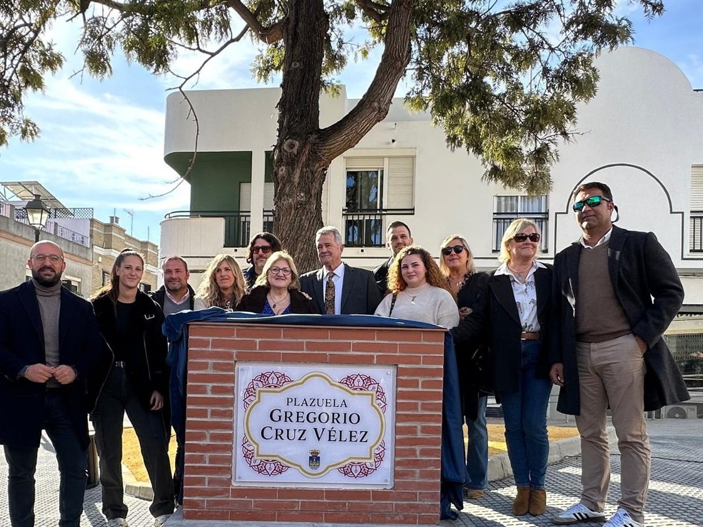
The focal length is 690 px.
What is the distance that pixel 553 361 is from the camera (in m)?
4.70

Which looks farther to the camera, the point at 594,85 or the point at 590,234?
the point at 594,85

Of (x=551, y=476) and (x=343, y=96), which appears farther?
(x=343, y=96)

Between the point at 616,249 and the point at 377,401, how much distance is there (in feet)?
6.14

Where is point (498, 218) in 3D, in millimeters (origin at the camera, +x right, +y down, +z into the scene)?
(3626, -1106, 17050)

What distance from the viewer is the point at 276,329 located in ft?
13.5

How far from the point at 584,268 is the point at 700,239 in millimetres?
13684

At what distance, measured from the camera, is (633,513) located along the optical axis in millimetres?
4290

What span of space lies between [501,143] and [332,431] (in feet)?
22.9

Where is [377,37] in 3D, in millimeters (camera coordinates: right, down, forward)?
(433, -3766, 11497)

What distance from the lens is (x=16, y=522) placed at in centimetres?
437

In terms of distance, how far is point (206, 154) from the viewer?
18.1 meters

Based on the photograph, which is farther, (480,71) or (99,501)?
(480,71)

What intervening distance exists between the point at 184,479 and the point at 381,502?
1.16 meters

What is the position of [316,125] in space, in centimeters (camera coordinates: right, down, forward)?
(-42, -162, 813)

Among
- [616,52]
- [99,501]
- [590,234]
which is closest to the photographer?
[590,234]

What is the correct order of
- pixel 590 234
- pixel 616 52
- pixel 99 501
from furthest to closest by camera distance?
pixel 616 52, pixel 99 501, pixel 590 234

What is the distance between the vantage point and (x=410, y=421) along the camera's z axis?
13.6ft

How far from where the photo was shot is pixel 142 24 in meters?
8.20

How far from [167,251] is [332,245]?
13.0 metres

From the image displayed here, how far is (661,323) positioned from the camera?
169 inches

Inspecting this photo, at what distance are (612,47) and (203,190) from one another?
12.1m

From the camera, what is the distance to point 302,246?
7.89m
